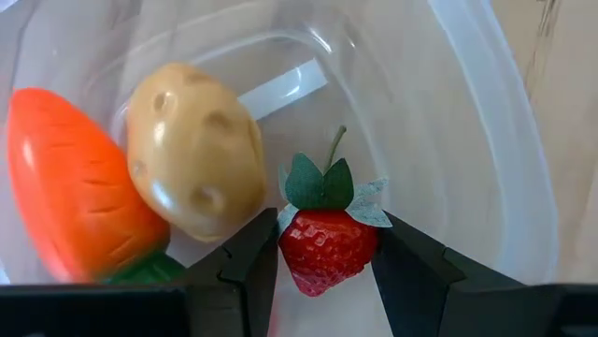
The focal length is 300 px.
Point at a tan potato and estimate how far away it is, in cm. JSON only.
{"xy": [196, 151], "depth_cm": 8.8}
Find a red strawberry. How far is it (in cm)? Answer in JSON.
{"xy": [329, 242], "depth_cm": 8.6}
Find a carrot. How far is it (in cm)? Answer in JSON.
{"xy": [96, 230], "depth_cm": 8.9}
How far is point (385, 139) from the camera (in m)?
0.135
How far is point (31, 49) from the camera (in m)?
0.129
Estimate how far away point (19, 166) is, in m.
0.090
